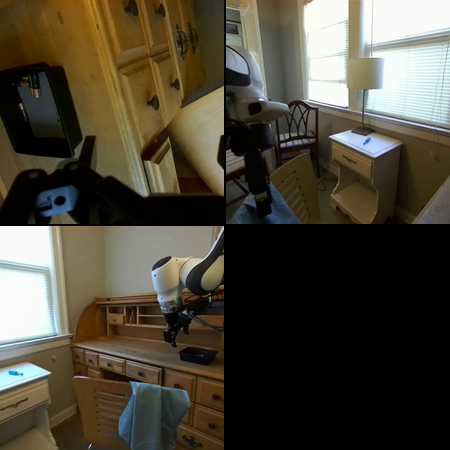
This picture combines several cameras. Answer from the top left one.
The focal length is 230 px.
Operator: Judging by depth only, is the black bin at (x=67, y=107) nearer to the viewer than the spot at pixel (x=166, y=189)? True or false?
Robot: True.
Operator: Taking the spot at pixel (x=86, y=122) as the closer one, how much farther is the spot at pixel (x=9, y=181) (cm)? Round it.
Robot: Approx. 26 centimeters.
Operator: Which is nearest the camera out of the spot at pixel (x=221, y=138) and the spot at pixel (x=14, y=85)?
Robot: The spot at pixel (x=221, y=138).
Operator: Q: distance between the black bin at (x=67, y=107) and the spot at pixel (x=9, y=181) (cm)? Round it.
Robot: Approx. 43 centimeters.
